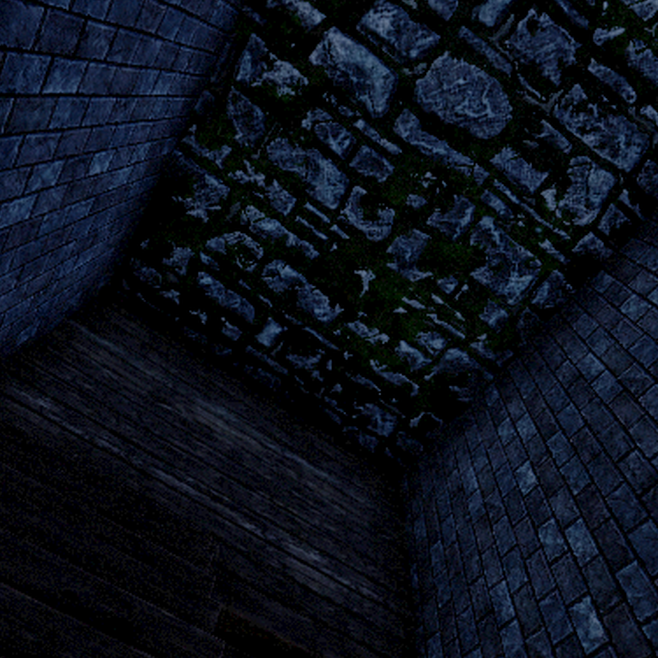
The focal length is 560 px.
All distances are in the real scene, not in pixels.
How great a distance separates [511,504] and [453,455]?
1366mm

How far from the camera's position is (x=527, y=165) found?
215 inches

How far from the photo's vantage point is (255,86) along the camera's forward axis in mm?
5371

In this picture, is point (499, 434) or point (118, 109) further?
point (499, 434)

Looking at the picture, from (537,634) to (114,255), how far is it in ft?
16.2

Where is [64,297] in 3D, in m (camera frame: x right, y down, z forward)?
(-2.27, -0.23, 4.81)

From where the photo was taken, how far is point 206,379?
5852mm

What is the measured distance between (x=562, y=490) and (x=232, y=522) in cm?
256

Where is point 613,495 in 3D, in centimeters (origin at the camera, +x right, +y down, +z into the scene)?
(190, 114, 370)

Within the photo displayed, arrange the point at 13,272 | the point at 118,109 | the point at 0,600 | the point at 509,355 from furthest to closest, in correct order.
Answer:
the point at 509,355 > the point at 118,109 > the point at 13,272 > the point at 0,600

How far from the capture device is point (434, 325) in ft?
19.8

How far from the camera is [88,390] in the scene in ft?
15.1

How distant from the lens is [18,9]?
227cm

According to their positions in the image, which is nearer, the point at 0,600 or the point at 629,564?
the point at 0,600

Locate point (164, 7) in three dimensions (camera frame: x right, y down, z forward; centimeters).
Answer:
(-97, -183, 357)

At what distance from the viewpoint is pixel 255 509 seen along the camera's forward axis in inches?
181

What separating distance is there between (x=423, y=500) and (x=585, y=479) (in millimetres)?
2139

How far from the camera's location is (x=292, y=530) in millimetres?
4667

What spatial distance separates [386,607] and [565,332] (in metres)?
3.08

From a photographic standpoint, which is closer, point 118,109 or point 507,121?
point 118,109

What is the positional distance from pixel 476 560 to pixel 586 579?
45.9 inches

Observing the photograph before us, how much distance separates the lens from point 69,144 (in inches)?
130

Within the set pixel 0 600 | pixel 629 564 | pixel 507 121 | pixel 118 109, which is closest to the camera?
pixel 0 600
